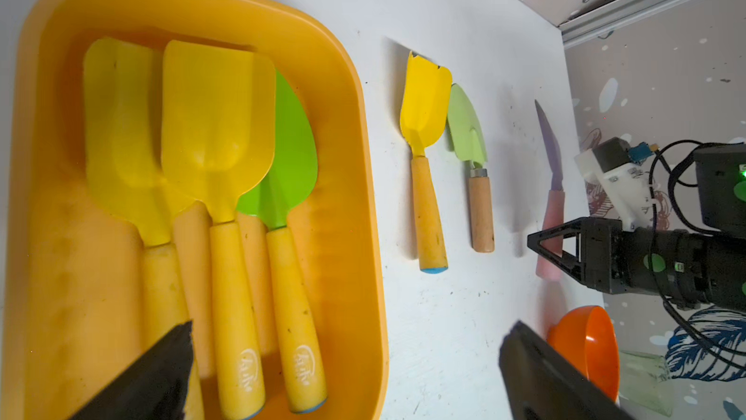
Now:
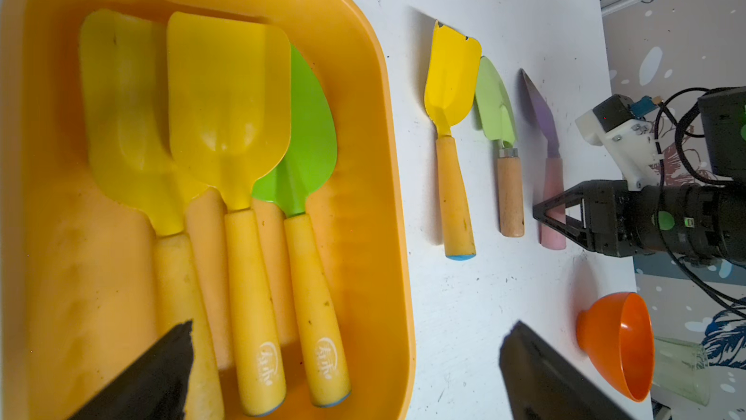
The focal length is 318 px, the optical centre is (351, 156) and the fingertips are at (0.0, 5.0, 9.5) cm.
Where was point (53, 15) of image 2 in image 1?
[62, 44]
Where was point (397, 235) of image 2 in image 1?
[372, 247]
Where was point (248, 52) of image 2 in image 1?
[236, 77]
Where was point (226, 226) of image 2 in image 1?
[211, 237]
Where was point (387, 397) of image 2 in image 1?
[362, 403]
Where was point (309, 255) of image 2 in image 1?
[290, 266]
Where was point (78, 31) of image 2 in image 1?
[82, 57]
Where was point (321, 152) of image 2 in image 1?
[302, 169]
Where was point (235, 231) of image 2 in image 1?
[220, 242]
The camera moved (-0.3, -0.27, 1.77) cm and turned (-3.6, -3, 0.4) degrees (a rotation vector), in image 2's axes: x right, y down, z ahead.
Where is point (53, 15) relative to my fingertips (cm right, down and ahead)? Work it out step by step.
Match in image 1: (62, 44)
Lens distortion: small
Without the rotation = (62, 44) rotated by (3.6, 3, -0.4) degrees = (84, 29)
Disparity in x = 84 − 53 = 31 px
Pixels from centre = 84 − 351 = -267 px
Depth = (focal length × move right − pixels from centre × move ahead) ÷ disparity = (318 × (-0.3) − (-267) × 1.77) ÷ 31 = (-95.4 − (-472.59)) ÷ 31 = 377.19 ÷ 31 = 12.2 cm
Right of the camera ≈ -11.5 cm
Down from the camera ≈ -5.1 cm
Offset = (right, down, depth) − fingertips = (-11.5, -5.1, 12.2) − (0.0, 5.0, 9.5) = (-11.5, -10.1, 2.7) cm
Between the fingers? no
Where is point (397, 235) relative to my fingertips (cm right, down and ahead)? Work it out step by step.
Match in image 1: (372, 247)
Lens distortion: small
Without the rotation = (372, 247) rotated by (3.6, 3, -0.4) degrees = (389, 226)
Disparity in y = 226 − 235 = -9 px, too small to triangulate
Depth by eye ≈ 18.2 cm
Right of the camera ≈ 2.7 cm
Down from the camera ≈ 4.2 cm
Offset = (right, down, depth) − fingertips = (2.7, 4.2, 18.2) − (0.0, 5.0, 9.5) = (2.7, -0.8, 8.7) cm
Between the fingers? no
